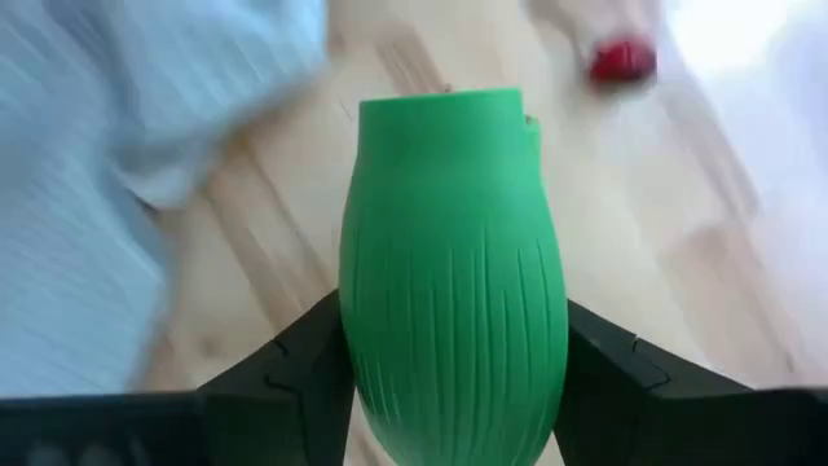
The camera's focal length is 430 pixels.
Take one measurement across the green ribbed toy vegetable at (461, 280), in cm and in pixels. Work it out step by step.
Actual span ≈ 4.0 cm
Edges: (340, 289), (560, 274)
Span in the image = √((560 - 340)² + (289 - 274)²) = 221 px
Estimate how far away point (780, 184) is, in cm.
18.2
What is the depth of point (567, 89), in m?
0.174
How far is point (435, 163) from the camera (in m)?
0.070
